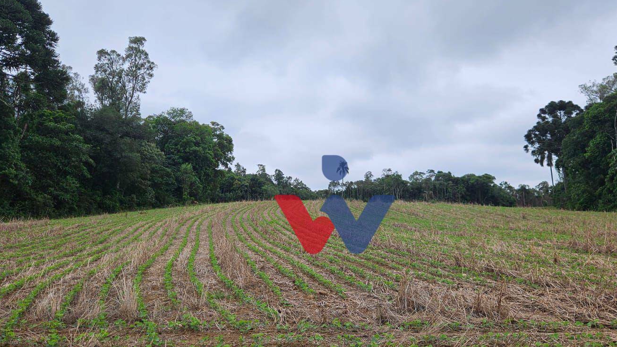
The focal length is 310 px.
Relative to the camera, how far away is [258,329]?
4.54 m

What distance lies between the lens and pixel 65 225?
16044 mm

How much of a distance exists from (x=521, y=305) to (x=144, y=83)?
42.7 metres

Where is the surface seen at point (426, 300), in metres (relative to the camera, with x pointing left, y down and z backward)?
(-2.07, 2.23, -5.28)

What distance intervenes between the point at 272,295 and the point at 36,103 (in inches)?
1031

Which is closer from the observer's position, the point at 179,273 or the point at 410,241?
the point at 179,273

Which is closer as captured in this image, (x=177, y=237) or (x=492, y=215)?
(x=177, y=237)

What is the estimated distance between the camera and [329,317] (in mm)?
4933

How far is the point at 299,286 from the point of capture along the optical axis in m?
6.70

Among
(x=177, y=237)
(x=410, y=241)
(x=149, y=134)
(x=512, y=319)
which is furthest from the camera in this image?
(x=149, y=134)

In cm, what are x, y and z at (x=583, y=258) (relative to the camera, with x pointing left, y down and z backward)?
(-753, 235, -824)

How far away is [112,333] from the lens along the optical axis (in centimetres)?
437

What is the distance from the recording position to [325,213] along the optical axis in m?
23.8

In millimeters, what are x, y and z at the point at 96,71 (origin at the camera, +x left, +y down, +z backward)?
(24861, -11828, -37491)

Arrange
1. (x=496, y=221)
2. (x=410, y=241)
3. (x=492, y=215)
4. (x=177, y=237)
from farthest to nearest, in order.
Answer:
(x=492, y=215) > (x=496, y=221) > (x=177, y=237) > (x=410, y=241)

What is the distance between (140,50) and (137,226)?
29.3 m

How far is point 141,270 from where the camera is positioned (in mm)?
7895

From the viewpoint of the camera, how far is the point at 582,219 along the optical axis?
1865 centimetres

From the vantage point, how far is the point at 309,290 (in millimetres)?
6412

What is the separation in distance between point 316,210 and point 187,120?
1404 inches

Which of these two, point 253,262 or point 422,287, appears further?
point 253,262

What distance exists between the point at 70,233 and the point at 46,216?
11.7m

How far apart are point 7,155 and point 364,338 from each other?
83.4 feet
